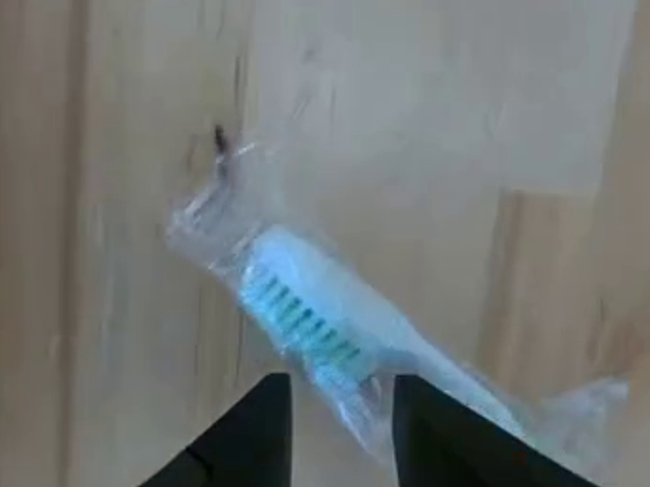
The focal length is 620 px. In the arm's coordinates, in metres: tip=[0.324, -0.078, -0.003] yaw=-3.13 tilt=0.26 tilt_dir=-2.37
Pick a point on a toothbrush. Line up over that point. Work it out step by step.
Toothbrush: pixel (304, 311)
Going straight down, the gripper lands at: (335, 390)
Error right in the image ≈ -0.007 m
Error up in the image ≈ 0.015 m
Image right, in the arm's axes = (cos(yaw), sin(yaw)) = (cos(-3.13), sin(-3.13)) = (-1.000, -0.012)
Image up, in the arm's axes = (-sin(yaw), cos(yaw)) = (0.012, -1.000)
Move = error right · image right + error up · image up = -0.007 · (-1.000, -0.012) + 0.015 · (0.012, -1.000) = (0.007, -0.015) m
Goal = tip + move = (0.324, -0.078) + (0.007, -0.015) = (0.331, -0.093) m
Length of the move = √(0.007² + (-0.015)²) = 0.017 m
Lined up before moving (within 0.02 m)? 0.017 < 0.02, so yes
